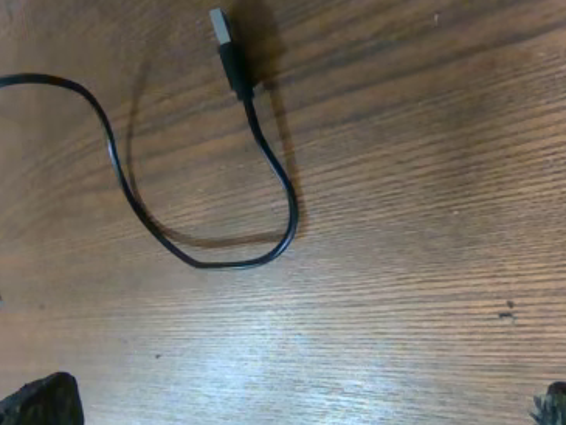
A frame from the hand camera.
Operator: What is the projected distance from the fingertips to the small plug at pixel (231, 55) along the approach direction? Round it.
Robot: approx. 0.12m
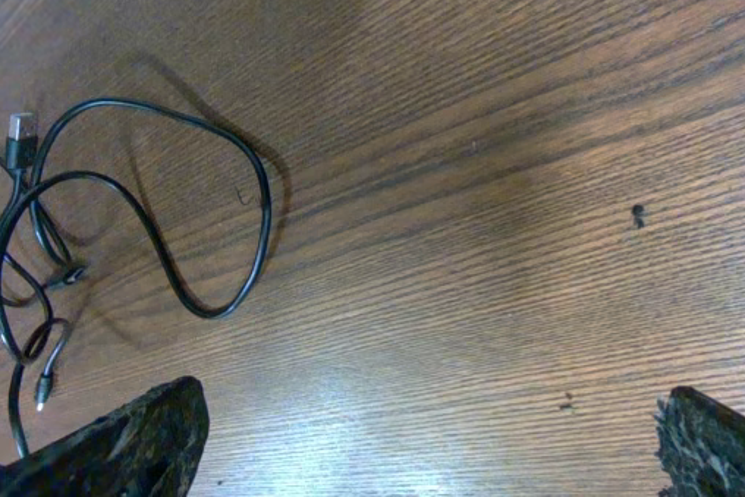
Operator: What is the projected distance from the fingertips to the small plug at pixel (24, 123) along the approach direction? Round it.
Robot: approx. 0.18m
